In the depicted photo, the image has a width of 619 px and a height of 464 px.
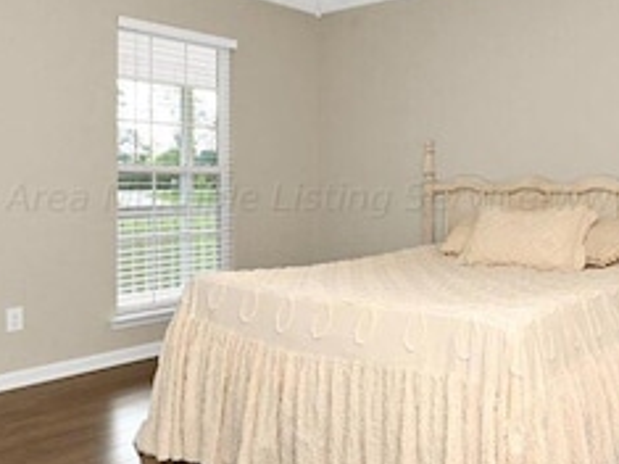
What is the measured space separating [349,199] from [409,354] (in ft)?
10.7

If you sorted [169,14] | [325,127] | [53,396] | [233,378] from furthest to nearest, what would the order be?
[325,127] > [169,14] > [53,396] > [233,378]

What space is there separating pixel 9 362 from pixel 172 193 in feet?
4.64

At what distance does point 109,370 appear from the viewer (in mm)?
4518

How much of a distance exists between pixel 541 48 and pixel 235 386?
2.85 m

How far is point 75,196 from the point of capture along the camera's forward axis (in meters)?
4.38

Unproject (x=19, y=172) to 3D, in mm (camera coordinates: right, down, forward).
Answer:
(-1536, -336, 4150)

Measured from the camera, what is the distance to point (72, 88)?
4315mm

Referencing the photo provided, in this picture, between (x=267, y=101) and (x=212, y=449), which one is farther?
(x=267, y=101)

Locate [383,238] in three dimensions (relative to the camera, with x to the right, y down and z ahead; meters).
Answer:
(0.57, 0.04, 5.24)

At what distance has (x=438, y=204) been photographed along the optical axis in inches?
191

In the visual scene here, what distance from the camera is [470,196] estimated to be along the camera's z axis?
466cm

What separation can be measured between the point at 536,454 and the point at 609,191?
242cm

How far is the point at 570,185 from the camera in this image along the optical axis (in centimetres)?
414

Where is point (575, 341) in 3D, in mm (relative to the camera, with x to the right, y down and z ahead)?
(901, 364, 2328)

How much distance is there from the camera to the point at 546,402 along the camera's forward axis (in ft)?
6.83

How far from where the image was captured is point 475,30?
15.2ft

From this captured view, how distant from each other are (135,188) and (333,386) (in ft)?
8.80

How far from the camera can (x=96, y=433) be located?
11.2 ft

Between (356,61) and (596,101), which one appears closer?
(596,101)

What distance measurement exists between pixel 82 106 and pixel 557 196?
2.85 meters

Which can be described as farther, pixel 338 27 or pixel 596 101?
pixel 338 27

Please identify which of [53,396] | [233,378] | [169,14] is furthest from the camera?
[169,14]
